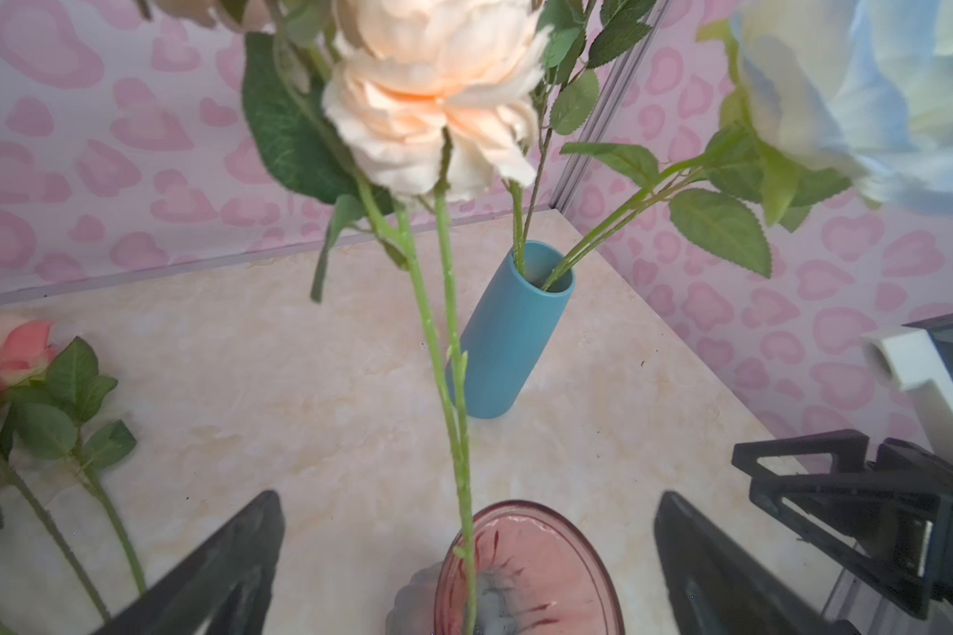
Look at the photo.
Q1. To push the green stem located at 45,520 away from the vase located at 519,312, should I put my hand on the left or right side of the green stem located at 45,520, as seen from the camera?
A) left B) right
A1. B) right

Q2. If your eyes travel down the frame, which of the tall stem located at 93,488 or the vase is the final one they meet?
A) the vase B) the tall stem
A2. B) the tall stem

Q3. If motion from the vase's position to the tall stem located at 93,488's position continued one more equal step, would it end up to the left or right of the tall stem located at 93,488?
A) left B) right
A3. A) left

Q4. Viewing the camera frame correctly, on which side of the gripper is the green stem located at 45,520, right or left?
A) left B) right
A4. A) left

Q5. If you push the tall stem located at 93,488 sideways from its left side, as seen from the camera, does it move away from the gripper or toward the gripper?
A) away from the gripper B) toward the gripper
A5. B) toward the gripper

